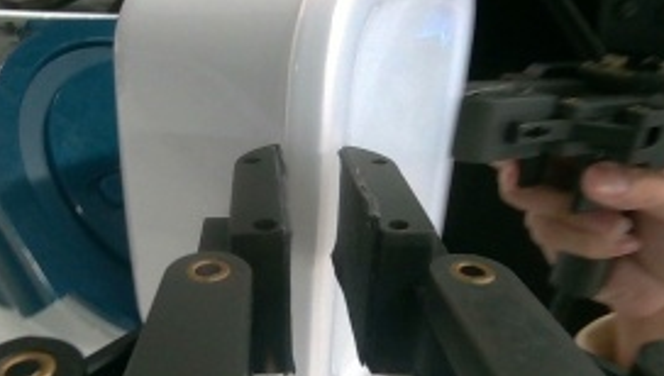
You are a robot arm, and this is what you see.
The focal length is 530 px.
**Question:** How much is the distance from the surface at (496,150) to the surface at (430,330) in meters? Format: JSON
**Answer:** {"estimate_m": 0.127}

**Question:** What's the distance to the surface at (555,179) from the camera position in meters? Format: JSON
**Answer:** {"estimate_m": 0.239}

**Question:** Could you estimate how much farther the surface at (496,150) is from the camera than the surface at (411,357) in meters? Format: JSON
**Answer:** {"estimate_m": 0.105}

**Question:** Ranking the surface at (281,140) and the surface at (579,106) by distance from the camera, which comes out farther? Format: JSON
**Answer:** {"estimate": "surface at (579,106)"}

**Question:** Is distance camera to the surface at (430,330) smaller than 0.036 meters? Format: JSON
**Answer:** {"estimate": false}

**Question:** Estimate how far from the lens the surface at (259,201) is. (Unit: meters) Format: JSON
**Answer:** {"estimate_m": 0.091}

